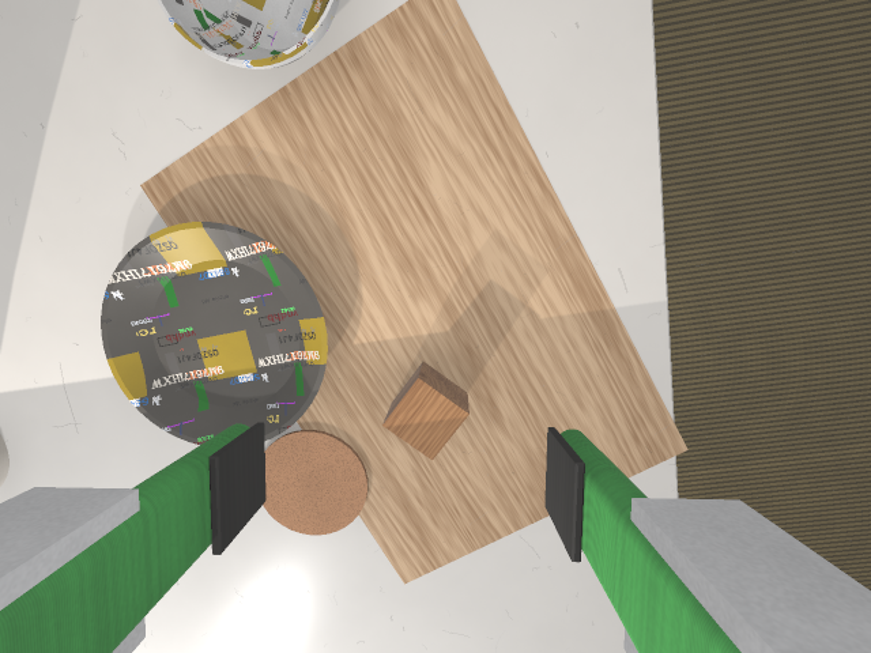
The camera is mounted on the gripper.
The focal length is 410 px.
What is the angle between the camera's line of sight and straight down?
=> approximately 11°
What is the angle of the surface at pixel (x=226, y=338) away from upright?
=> approximately 90°
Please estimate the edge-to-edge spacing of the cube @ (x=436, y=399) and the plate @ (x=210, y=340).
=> approximately 5 cm
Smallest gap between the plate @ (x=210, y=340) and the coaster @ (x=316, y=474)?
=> approximately 2 cm
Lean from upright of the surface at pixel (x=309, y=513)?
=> approximately 90°
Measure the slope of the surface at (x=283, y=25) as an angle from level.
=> approximately 0°
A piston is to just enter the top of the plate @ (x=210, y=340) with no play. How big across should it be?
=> approximately 17 cm
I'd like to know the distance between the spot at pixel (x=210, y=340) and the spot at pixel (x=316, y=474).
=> approximately 14 cm
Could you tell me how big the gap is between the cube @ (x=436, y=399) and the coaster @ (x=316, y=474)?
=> approximately 5 cm
